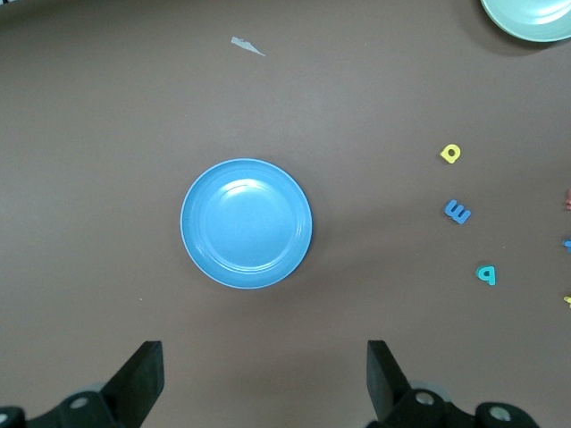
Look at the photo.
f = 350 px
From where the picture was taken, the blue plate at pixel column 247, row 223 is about 53.5 cm away.
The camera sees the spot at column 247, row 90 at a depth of 51.7 cm.
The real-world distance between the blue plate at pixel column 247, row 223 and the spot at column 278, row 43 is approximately 27.1 cm.
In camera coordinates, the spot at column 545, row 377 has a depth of 55.6 cm.
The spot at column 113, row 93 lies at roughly 52.4 cm from the camera.
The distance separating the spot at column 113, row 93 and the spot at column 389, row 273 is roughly 50.7 cm.
